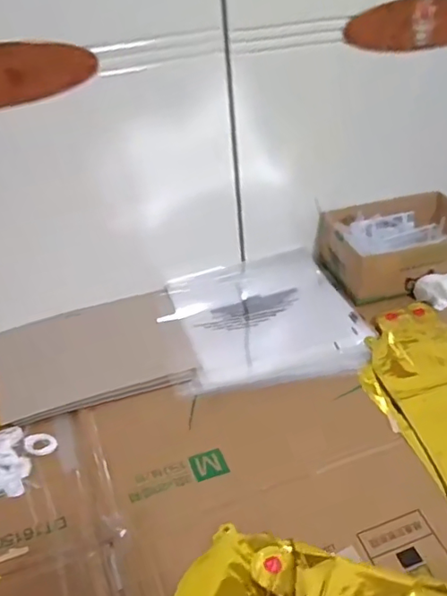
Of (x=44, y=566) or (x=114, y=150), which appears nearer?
(x=44, y=566)

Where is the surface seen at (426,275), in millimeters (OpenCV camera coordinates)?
(261, -24, 694)

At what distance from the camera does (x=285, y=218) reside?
771 mm

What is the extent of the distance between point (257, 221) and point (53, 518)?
45.2 cm

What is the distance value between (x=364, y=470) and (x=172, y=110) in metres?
0.437

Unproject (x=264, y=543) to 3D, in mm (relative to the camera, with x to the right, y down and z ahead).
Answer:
(35, 213, 438)

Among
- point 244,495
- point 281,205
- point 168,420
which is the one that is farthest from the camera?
point 281,205

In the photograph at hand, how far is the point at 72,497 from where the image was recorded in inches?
19.95

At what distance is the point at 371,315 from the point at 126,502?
0.373m

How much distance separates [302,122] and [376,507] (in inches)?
18.54

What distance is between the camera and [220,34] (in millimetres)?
634

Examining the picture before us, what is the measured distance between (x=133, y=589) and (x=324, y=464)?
0.212 metres

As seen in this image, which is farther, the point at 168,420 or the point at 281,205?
the point at 281,205

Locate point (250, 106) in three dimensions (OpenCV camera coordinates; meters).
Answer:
(0.036, -0.207, 0.682)

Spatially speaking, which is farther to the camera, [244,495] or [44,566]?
[244,495]

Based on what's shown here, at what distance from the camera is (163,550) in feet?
1.477

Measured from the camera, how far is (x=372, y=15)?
25.80 inches

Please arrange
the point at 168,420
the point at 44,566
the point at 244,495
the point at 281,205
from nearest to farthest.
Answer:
1. the point at 44,566
2. the point at 244,495
3. the point at 168,420
4. the point at 281,205

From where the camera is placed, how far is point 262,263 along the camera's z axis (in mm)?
801

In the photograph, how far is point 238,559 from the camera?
42.7 centimetres

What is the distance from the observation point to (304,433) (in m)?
0.543

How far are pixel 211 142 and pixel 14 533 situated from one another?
47.4 cm

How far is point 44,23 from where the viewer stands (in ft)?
2.334
